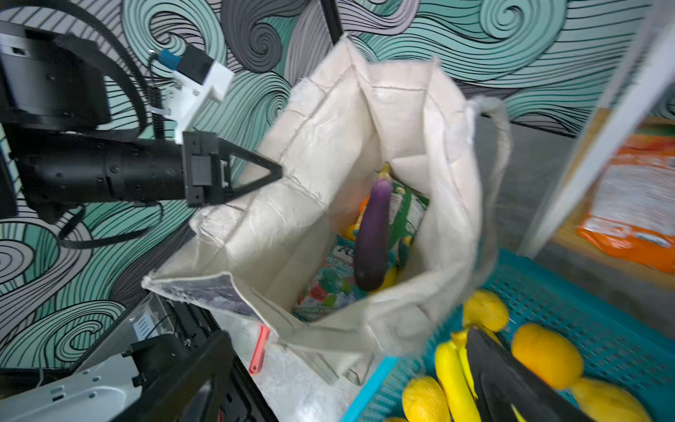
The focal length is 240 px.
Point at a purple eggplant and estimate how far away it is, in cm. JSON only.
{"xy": [371, 254], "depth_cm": 32.6}
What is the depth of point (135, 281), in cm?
57.0
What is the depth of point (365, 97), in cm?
33.5
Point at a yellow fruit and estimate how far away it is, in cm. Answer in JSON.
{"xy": [547, 353], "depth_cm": 27.6}
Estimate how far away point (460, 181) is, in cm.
20.7
